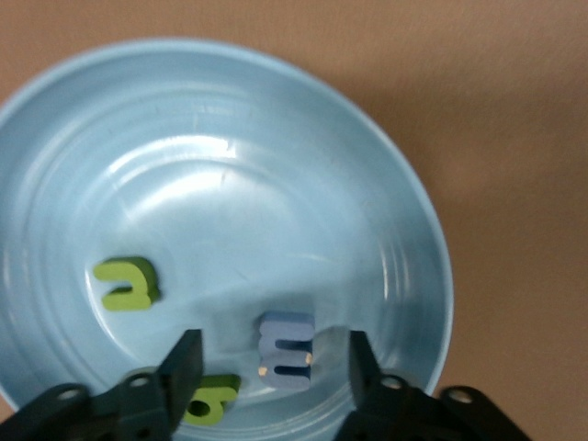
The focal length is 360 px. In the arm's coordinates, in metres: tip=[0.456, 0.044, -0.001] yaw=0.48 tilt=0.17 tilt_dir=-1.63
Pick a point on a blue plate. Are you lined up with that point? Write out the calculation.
Blue plate: at (200, 158)
Where the gripper would land: (274, 359)
Gap right in the picture ≈ -0.027 m
Gap up in the picture ≈ 0.091 m
Picture right, in the arm's axes = (cos(yaw), sin(yaw)) = (cos(0.48), sin(0.48)) = (0.887, 0.462)
Picture up, in the arm's axes = (-sin(yaw), cos(yaw)) = (-0.462, 0.887)
Move = gap right · picture right + gap up · picture up = -0.027 · (0.887, 0.462) + 0.091 · (-0.462, 0.887) = (-0.066, 0.068) m
New position = tip + move = (0.456, 0.044) + (-0.066, 0.068) = (0.390, 0.112) m
Distance to move = √((-0.066)² + 0.068²) = 0.095 m
Lined up (within 0.02 m)? 0.095 ≥ 0.02, so no
